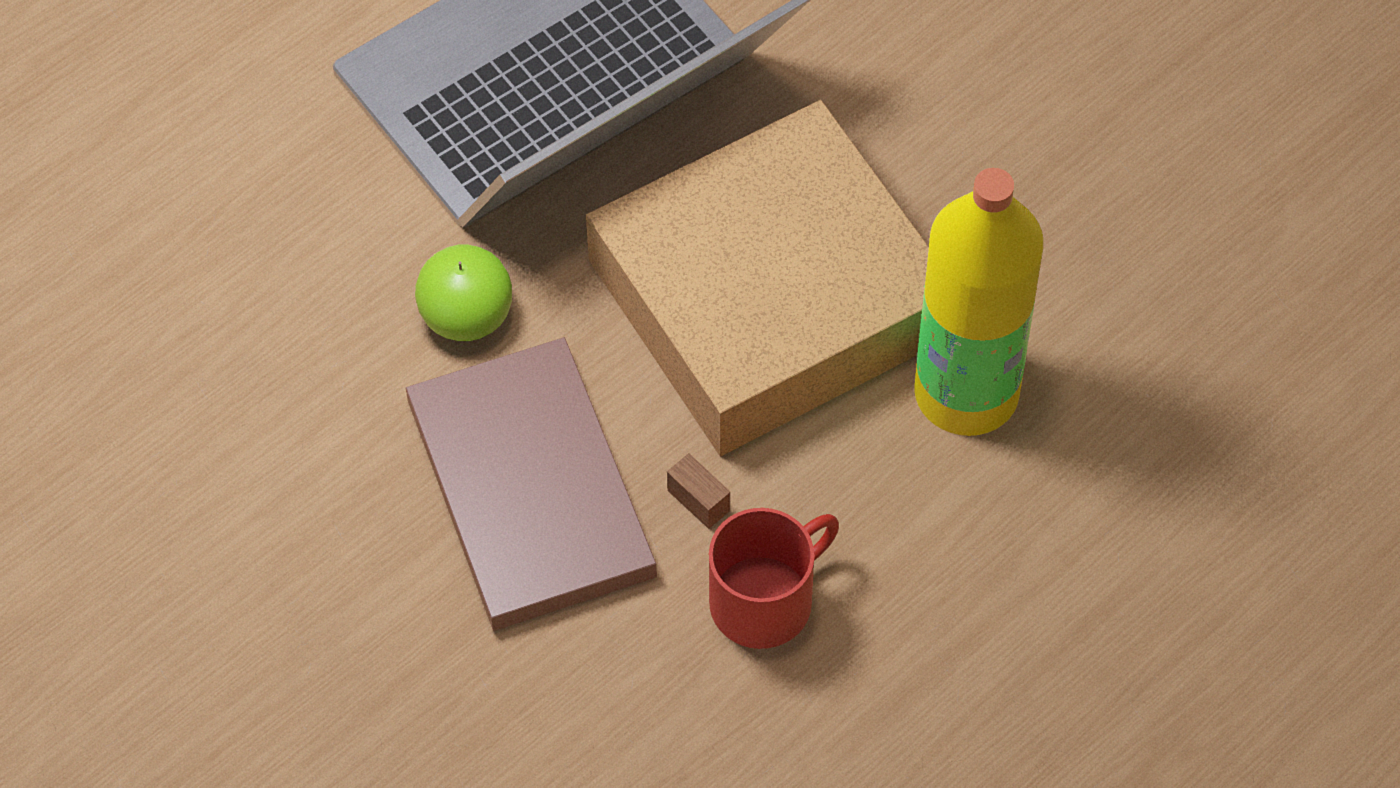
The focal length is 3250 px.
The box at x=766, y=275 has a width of 0.24 m.
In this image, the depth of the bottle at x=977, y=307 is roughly 2.51 m.
